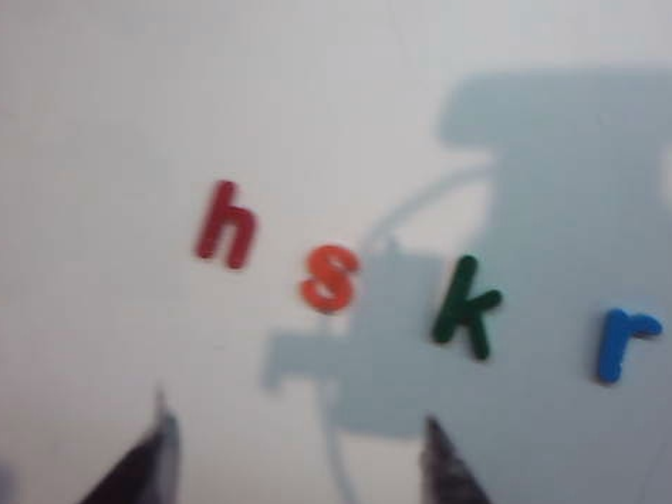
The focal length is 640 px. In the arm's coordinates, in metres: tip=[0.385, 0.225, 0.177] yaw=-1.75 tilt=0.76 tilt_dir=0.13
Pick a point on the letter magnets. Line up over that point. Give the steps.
Letter magnets: at (328, 278)
Going straight down, the gripper lands at: (447, 348)
Offset right in the picture ≈ -0.044 m
Offset up in the picture ≈ 0.023 m
Picture right, in the arm's axes = (cos(yaw), sin(yaw)) = (cos(-1.75), sin(-1.75)) = (-0.178, -0.984)
Picture up, in the arm's axes = (-sin(yaw), cos(yaw)) = (0.984, -0.178)
Move = offset right × picture right + offset up × picture up = -0.044 × (-0.178, -0.984) + 0.023 × (0.984, -0.178) = (0.030, 0.039) m
Target = tip + move = (0.385, 0.225) + (0.030, 0.039) = (0.415, 0.264) m
Distance to move = √(0.030² + 0.039²) = 0.049 m
Lined up before the move (within 0.02 m)? 0.049 ≥ 0.02, so no
